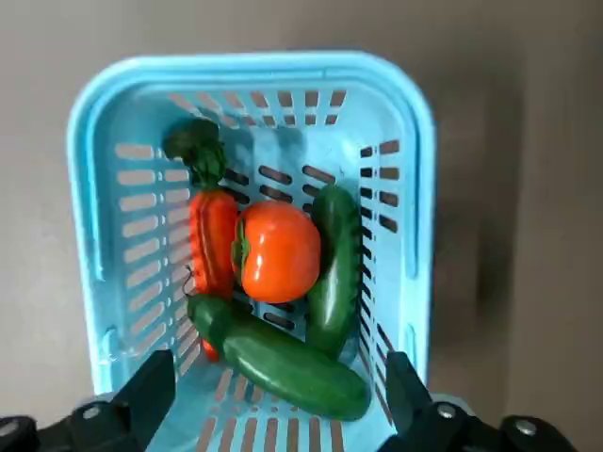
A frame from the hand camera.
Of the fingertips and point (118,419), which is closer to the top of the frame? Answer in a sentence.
The fingertips are closer to the top edge than point (118,419).
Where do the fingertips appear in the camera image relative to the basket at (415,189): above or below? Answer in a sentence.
In the camera image, the fingertips are below the basket at (415,189).
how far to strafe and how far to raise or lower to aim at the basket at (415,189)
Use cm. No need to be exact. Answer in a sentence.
Pointing the fingers straight at the basket calls for a shift of 7cm to the right and 7cm up.
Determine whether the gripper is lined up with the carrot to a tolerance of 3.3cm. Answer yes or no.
No.
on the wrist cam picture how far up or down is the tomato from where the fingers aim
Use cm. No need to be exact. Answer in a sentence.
In the wrist camera image, the vertical offset of the tomato from the gripper's pointing line is 2cm up.
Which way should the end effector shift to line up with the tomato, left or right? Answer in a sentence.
Relative to the gripper, the tomato is on the left.
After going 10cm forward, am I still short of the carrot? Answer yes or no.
Yes.
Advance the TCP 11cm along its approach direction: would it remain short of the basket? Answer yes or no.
No.
